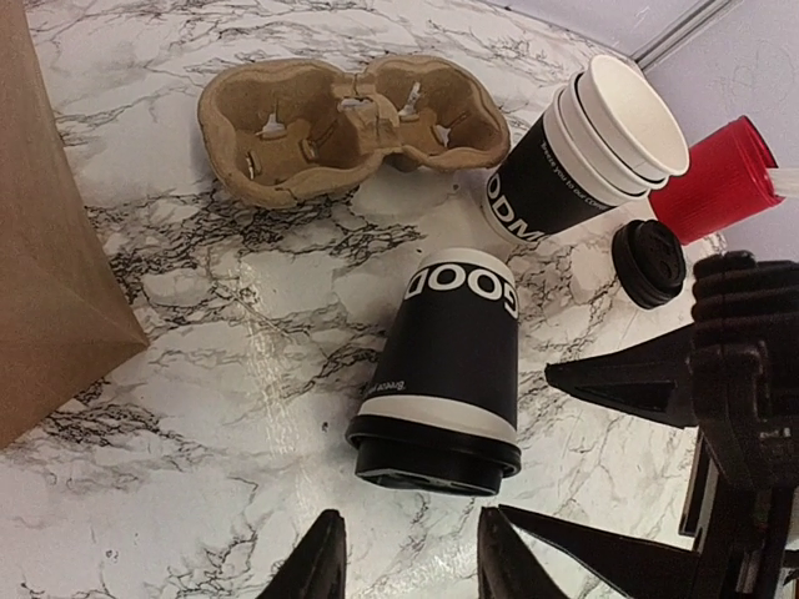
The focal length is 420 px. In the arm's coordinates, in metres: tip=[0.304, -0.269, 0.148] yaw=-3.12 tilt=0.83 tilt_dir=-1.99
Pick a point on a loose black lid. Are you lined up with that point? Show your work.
Loose black lid: at (649, 262)
Where the gripper would land if lowered straight down: (304, 474)
Error right in the image ~ 0.295 m
Error up in the image ~ 0.163 m
Image right, in the arm's axes = (cos(yaw), sin(yaw)) = (cos(-3.12), sin(-3.12)) = (-1.000, -0.022)
Image up, in the arm's axes = (-sin(yaw), cos(yaw)) = (0.022, -1.000)
Move = error right * image right + error up * image up = 0.295 * (-1.000, -0.022) + 0.163 * (0.022, -1.000) = (-0.291, -0.169) m
Goal = tip + move = (0.304, -0.269) + (-0.291, -0.169) = (0.013, -0.438) m
Distance to move = sqrt((-0.291)**2 + (-0.169)**2) = 0.337 m
Lined up (within 0.02 m)? 0.337 >= 0.02, so no
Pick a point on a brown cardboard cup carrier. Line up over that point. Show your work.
Brown cardboard cup carrier: at (350, 119)
Where the gripper would land if lowered straight down: (304, 474)
Error right in the image ~ 0.007 m
Error up in the image ~ 0.206 m
Image right, in the arm's axes = (cos(yaw), sin(yaw)) = (cos(-3.12), sin(-3.12)) = (-1.000, -0.022)
Image up, in the arm's axes = (-sin(yaw), cos(yaw)) = (0.022, -1.000)
Move = error right * image right + error up * image up = 0.007 * (-1.000, -0.022) + 0.206 * (0.022, -1.000) = (-0.002, -0.206) m
Goal = tip + move = (0.304, -0.269) + (-0.002, -0.206) = (0.302, -0.475) m
Distance to move = sqrt((-0.002)**2 + (-0.206)**2) = 0.206 m
Lined up to begin with (within 0.02 m)? 0.206 >= 0.02, so no
